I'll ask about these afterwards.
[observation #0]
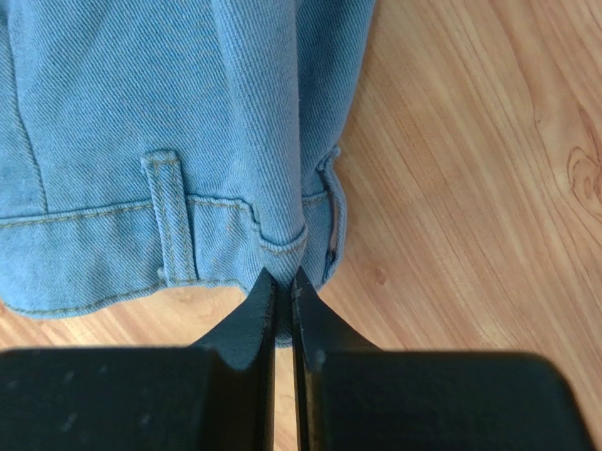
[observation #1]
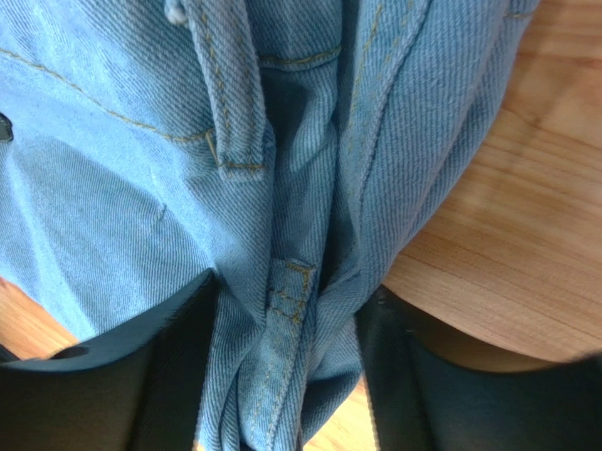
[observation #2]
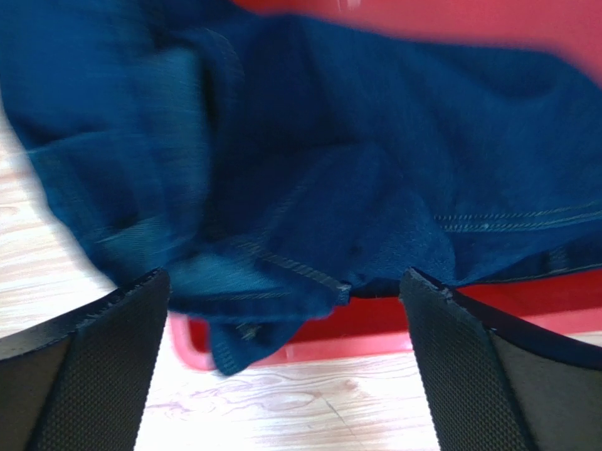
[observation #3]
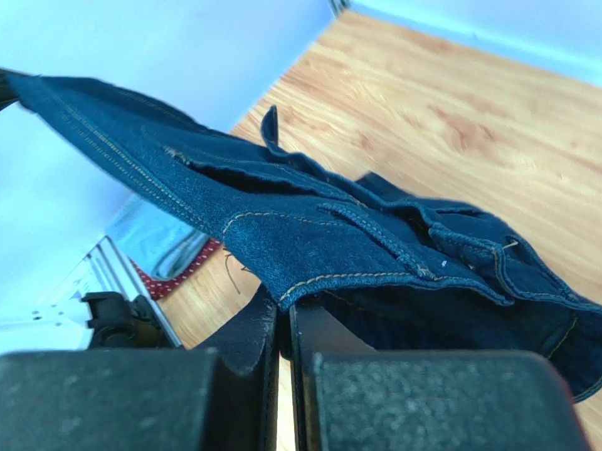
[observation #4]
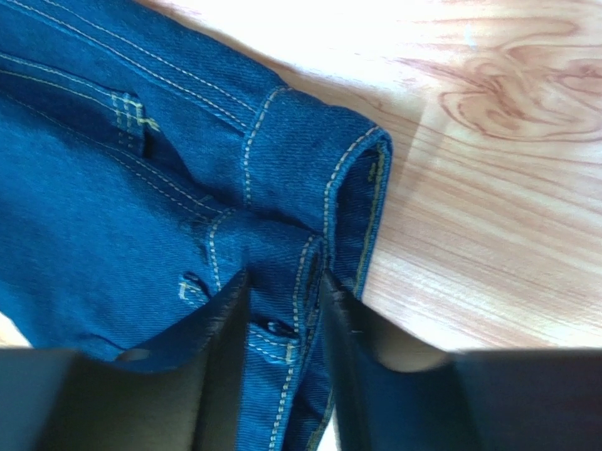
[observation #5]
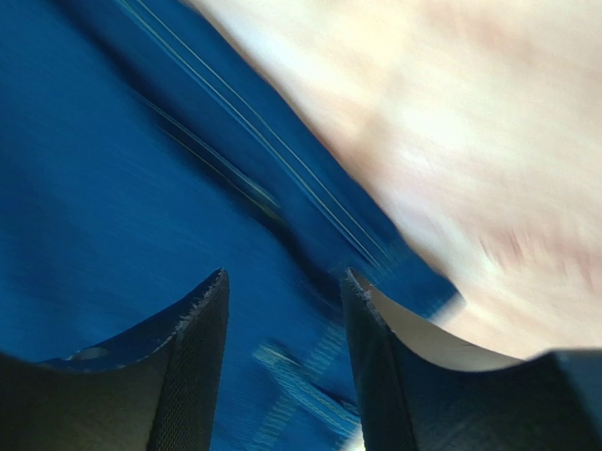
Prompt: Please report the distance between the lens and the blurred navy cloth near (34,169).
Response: Approx. 209 millimetres.

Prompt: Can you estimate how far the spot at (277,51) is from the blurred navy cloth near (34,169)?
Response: Approx. 142 millimetres.

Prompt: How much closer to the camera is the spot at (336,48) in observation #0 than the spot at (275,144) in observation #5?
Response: 41 millimetres.

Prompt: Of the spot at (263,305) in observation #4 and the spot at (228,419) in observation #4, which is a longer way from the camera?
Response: The spot at (263,305) in observation #4.

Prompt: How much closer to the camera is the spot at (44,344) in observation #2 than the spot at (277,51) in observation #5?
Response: 110 millimetres.

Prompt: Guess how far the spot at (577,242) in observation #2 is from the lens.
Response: Approx. 267 millimetres.

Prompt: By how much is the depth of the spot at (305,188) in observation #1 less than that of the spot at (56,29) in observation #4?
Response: 54 millimetres.

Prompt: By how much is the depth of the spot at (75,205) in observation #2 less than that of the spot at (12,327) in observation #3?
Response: 293 millimetres.

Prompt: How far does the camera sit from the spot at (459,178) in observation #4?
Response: Approx. 135 millimetres.

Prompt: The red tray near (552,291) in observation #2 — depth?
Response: Approx. 254 millimetres.

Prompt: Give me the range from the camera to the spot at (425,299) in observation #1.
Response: Approx. 143 millimetres.

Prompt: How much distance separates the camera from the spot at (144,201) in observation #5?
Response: Approx. 212 millimetres.

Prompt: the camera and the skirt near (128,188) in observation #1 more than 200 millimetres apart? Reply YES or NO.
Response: NO.

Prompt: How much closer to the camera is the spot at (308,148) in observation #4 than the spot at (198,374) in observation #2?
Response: 209 millimetres.

